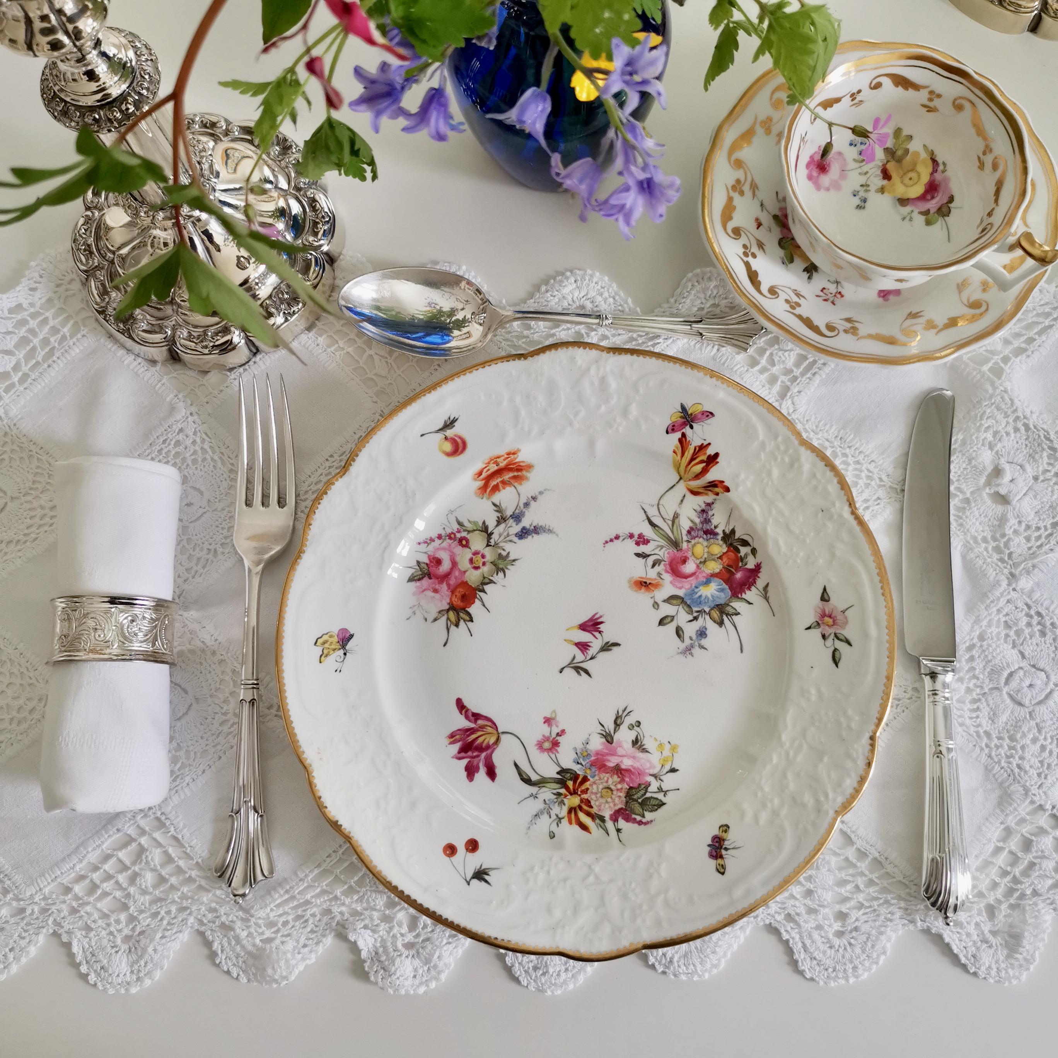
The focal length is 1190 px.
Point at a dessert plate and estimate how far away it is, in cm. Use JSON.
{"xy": [586, 653], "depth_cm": 45.4}
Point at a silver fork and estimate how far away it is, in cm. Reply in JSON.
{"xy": [256, 552], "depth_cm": 45.4}
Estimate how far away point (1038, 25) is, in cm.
48.8
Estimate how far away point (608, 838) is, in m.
0.445
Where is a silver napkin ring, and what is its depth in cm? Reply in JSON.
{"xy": [113, 628], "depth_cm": 42.9}
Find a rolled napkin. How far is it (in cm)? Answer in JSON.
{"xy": [110, 694], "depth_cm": 42.4}
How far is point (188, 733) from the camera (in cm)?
45.7
